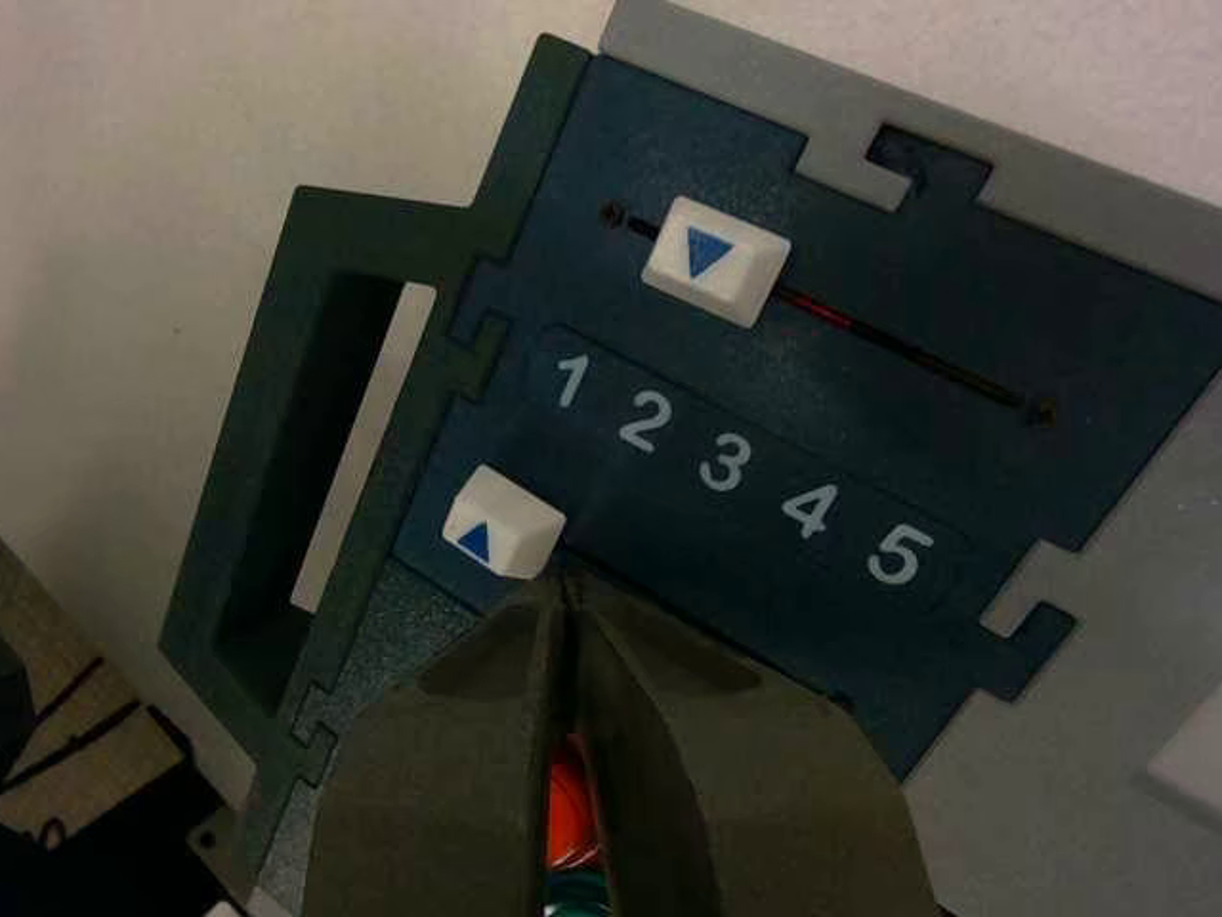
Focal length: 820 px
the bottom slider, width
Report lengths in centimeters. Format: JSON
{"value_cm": 1.9}

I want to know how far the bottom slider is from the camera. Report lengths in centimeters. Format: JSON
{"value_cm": 14.0}

